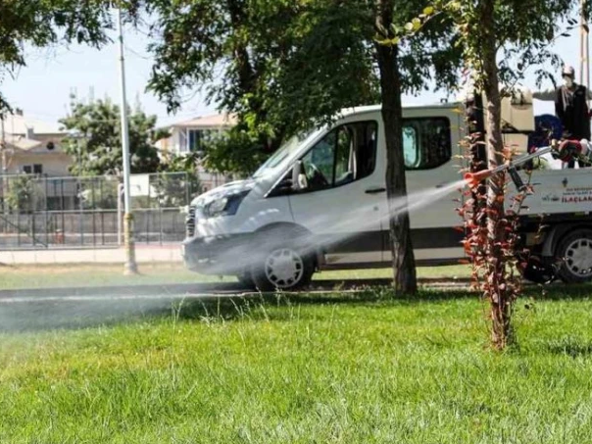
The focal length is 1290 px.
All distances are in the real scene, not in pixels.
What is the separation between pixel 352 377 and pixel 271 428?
1557 millimetres

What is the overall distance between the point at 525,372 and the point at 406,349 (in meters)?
1.54

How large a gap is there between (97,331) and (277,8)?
235 inches

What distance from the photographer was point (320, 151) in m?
17.6

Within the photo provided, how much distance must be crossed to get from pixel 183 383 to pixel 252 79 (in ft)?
35.7

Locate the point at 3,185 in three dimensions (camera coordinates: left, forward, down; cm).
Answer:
(874, 3896, -108)

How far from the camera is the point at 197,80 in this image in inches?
728

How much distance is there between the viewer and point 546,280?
17.7 meters

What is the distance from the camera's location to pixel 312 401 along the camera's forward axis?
22.5 ft

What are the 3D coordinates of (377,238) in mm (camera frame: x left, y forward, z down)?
(-1128, 17732, 230)

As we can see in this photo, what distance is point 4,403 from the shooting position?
7.11 m

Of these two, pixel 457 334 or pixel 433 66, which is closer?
pixel 457 334

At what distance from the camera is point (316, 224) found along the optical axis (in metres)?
17.4

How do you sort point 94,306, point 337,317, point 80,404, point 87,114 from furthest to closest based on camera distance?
point 87,114
point 94,306
point 337,317
point 80,404

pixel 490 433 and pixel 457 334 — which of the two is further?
pixel 457 334

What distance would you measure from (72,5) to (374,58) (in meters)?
3.72

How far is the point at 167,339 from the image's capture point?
10.2m

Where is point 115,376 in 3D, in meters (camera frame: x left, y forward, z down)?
(1.09, 7.78, 0.93)

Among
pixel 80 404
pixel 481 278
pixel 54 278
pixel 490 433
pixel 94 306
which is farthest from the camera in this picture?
pixel 54 278

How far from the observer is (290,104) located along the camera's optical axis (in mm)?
14642

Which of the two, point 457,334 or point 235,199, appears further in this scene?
point 235,199

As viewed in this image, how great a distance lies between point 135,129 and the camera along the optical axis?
2583 inches

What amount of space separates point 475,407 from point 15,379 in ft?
10.2
